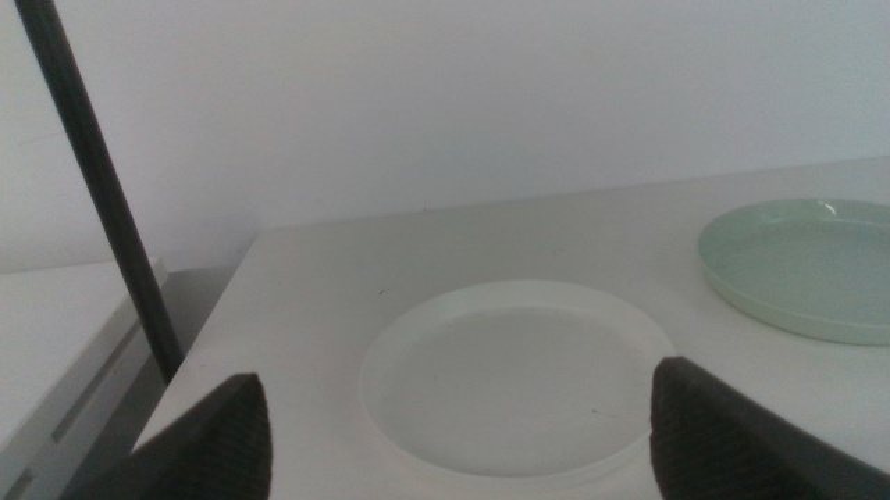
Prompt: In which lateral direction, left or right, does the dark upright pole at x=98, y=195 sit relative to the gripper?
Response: Left.

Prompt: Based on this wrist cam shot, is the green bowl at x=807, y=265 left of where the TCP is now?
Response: Nope.

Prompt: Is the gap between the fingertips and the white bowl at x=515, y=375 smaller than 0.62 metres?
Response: Yep.

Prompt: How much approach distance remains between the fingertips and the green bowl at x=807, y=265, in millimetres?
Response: Approx. 318 millimetres.

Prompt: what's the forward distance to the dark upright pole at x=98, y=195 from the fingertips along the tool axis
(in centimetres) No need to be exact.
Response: Approx. 27 centimetres.

